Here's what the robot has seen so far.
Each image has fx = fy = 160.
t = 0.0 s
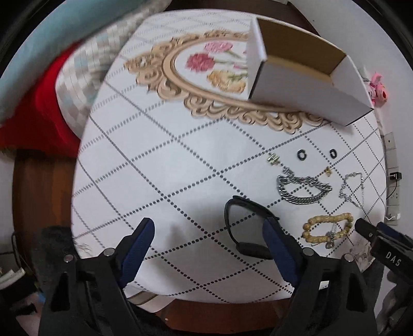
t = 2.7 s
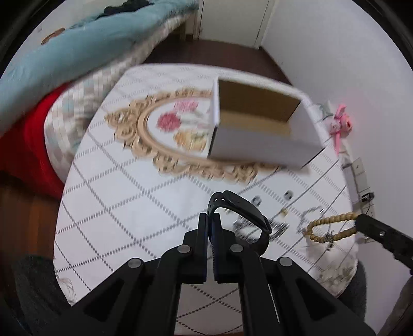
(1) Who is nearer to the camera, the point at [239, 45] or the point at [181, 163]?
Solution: point at [181, 163]
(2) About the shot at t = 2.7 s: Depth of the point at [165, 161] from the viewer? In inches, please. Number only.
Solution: 9.0
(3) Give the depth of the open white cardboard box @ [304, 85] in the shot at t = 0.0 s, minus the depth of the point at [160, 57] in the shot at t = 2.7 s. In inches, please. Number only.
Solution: -41.5
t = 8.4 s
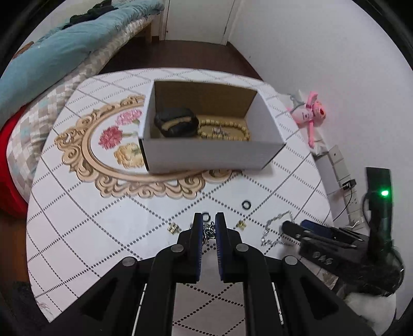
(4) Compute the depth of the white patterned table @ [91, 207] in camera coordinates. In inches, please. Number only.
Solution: 6.6
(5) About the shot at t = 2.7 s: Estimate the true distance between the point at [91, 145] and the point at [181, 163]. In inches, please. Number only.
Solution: 6.7
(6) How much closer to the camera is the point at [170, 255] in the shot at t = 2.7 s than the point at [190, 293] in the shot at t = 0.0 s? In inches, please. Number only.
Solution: 3.1
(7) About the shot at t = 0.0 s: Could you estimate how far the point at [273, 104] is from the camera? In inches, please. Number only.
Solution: 7.2
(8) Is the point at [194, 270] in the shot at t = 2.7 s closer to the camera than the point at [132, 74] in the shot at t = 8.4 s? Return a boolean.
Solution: True
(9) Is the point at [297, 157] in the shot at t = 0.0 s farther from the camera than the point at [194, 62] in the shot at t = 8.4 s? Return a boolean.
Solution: False
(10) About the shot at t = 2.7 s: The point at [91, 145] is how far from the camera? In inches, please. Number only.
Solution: 8.7
